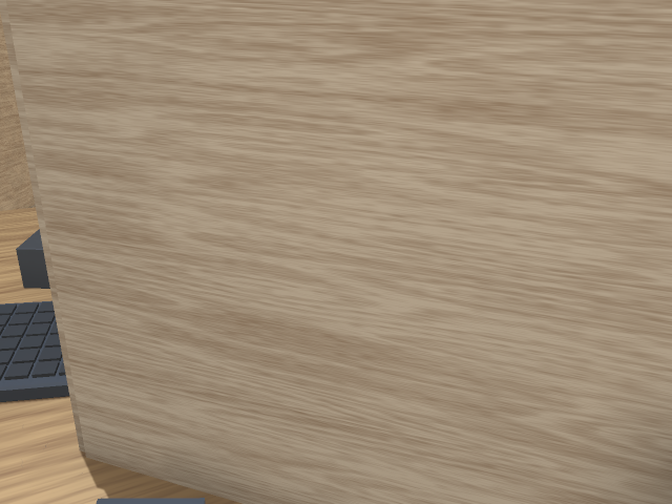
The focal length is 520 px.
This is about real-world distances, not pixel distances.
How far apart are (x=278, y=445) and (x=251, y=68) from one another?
19.6 centimetres

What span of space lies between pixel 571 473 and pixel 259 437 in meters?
0.154

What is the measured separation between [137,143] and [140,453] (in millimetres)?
196

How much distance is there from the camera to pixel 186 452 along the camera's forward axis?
305 millimetres

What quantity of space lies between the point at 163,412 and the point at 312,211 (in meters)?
0.159

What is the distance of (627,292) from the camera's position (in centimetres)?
21.0

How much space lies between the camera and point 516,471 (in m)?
0.255

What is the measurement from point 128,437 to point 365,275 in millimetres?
192

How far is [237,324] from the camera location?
0.852 feet

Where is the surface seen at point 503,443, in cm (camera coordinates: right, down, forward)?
(7.7, 8.9, 25.0)

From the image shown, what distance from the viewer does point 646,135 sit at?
188 mm

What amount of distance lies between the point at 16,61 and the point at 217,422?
0.692 ft

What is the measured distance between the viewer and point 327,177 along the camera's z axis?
0.219 m

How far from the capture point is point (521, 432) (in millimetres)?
246

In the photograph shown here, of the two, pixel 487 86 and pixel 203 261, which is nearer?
pixel 487 86

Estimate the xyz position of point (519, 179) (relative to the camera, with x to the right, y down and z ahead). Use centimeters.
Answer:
(6.8, -2.7, 20.3)

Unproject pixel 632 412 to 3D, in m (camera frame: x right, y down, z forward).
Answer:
(0.123, 0.067, 0.229)

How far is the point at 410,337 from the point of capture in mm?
240

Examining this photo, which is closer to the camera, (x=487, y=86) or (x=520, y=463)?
(x=487, y=86)

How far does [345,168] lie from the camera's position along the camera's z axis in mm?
216
